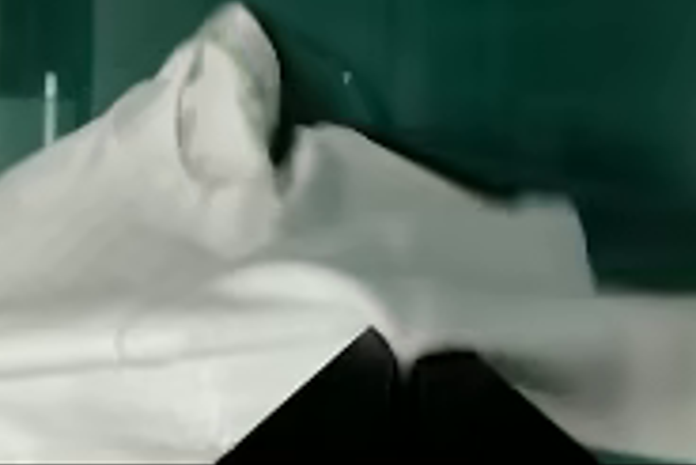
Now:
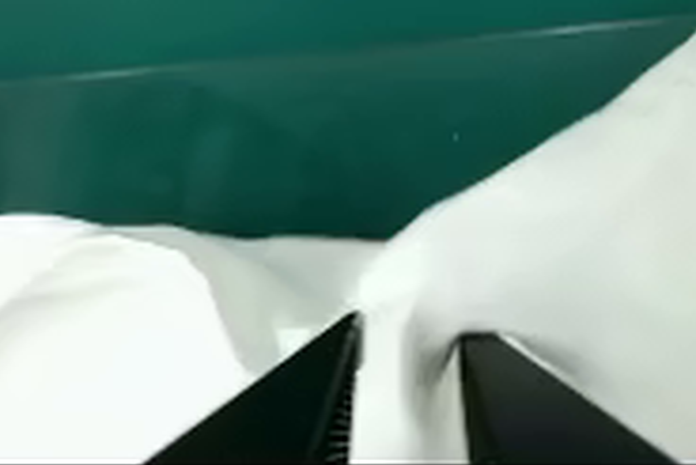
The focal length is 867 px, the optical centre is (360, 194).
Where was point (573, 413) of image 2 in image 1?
on the gripper
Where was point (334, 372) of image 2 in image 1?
on the gripper
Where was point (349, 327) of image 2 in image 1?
on the gripper
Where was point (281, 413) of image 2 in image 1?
on the gripper
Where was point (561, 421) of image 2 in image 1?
on the gripper
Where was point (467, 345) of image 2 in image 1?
on the gripper
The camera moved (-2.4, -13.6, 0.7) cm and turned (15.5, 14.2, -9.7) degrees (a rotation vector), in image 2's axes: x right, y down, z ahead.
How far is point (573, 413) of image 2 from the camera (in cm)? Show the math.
Same point in image 1: it moves with the camera, so can't triangulate
Depth ≈ 11.8 cm
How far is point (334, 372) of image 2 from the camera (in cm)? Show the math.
Same point in image 1: it moves with the camera, so can't triangulate
Depth ≈ 13.8 cm
